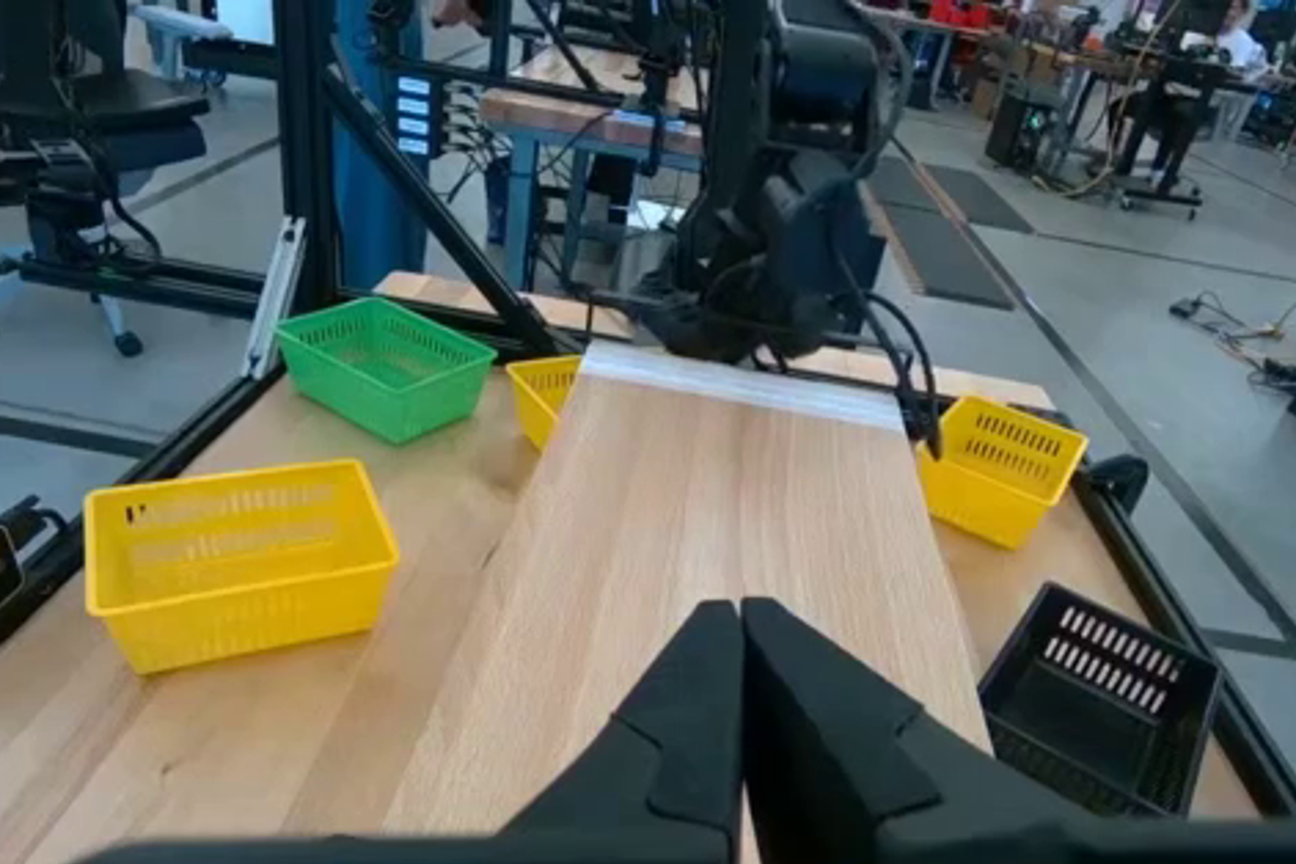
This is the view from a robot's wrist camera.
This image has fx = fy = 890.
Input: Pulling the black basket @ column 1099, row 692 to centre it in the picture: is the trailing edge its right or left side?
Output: Right
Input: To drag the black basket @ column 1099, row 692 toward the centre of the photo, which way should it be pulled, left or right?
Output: Left
